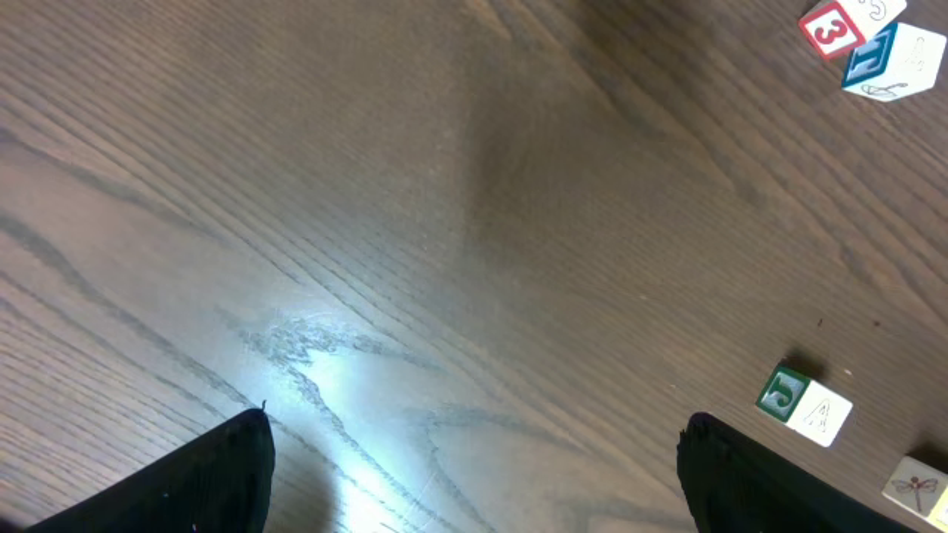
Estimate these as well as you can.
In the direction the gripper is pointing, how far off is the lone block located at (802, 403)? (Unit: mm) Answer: about 138 mm
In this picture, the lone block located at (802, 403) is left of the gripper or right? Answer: right
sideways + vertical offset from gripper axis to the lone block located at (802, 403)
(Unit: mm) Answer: 183 mm to the right, 115 mm down
